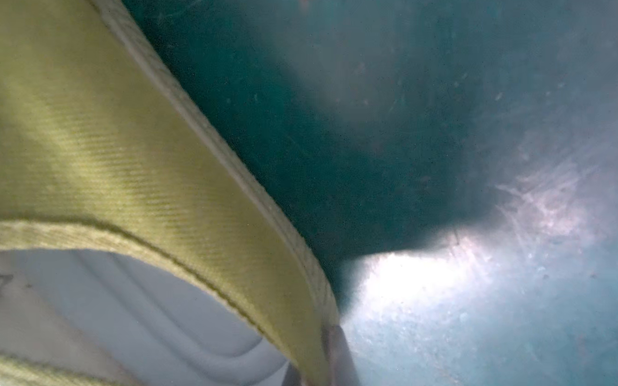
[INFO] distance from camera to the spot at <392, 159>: 9.7 cm.
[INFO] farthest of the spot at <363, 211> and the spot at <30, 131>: The spot at <363, 211>.
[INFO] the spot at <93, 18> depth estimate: 9.0 cm.
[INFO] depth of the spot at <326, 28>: 8.9 cm.
